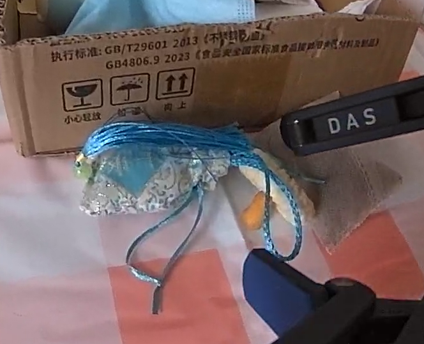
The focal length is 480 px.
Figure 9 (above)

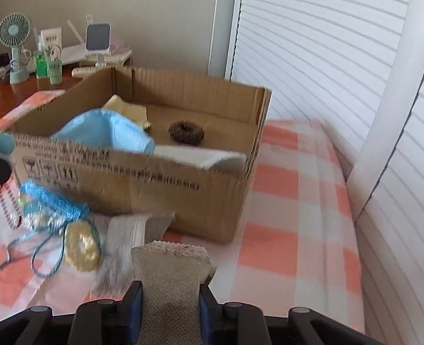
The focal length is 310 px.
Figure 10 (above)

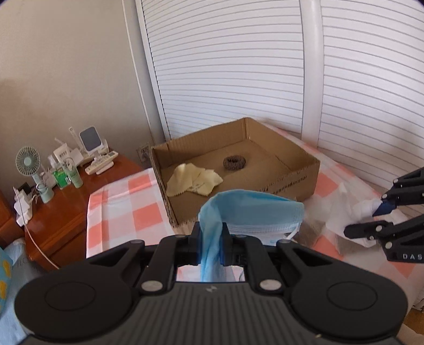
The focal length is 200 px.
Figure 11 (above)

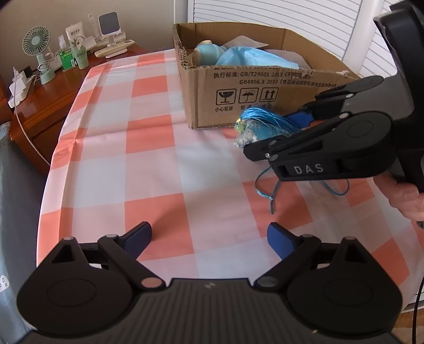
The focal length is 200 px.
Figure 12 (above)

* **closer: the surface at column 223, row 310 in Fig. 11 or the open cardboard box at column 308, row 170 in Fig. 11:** surface at column 223, row 310 in Fig. 11
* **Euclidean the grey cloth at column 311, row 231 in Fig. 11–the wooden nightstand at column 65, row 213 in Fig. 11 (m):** 0.621
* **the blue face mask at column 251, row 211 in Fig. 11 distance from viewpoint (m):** 0.146
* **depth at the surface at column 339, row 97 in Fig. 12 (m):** 0.140
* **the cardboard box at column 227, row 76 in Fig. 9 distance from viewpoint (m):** 0.250
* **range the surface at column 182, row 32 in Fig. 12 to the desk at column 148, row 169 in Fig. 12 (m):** 0.294
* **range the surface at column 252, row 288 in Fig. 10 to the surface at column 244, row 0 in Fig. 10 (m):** 0.885
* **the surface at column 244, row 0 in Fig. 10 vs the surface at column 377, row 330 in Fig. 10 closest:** surface at column 377, row 330 in Fig. 10
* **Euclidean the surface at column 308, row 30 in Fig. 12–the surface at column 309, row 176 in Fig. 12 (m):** 0.540
